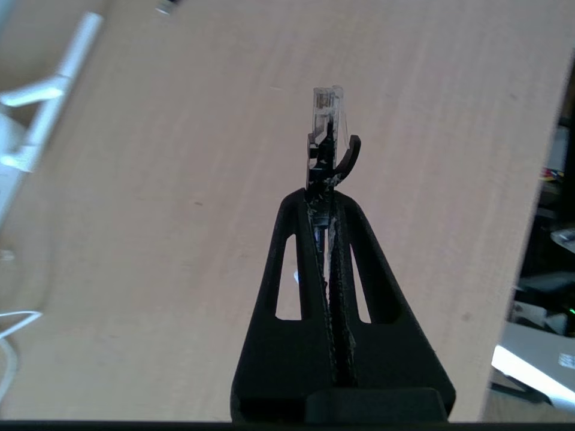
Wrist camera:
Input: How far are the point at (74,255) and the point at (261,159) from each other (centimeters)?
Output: approx. 18.9 cm
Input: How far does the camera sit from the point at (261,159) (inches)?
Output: approx. 13.4 in
